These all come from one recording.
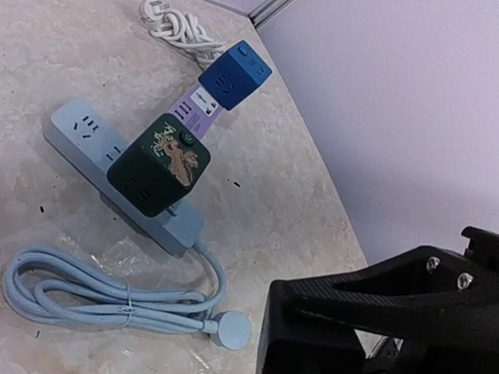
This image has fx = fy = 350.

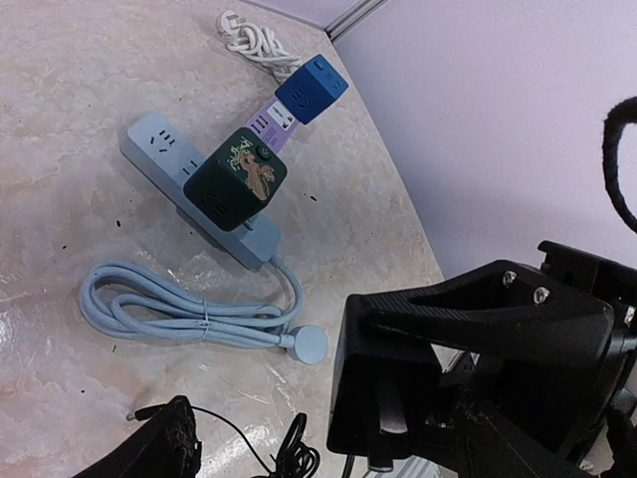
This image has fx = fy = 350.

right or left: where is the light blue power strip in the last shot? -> left
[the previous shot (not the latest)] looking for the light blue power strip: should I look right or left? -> left
